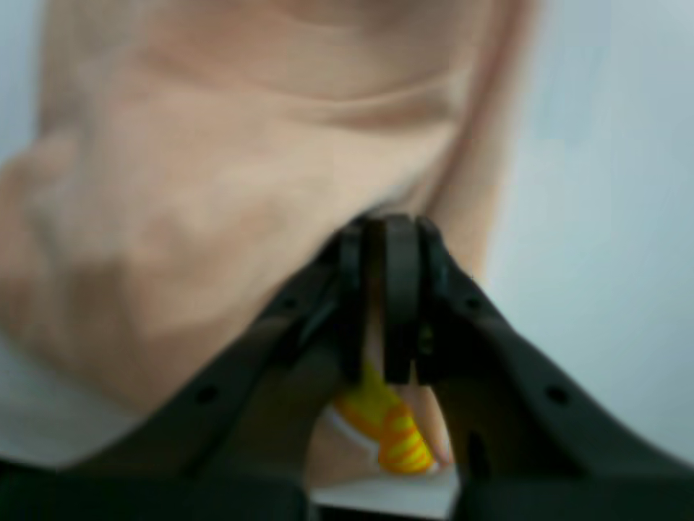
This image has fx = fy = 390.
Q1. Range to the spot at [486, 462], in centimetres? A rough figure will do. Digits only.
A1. 7

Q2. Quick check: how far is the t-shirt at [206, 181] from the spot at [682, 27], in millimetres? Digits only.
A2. 152

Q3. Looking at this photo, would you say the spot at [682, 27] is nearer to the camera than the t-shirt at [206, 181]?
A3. Yes

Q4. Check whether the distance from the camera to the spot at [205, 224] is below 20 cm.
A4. Yes

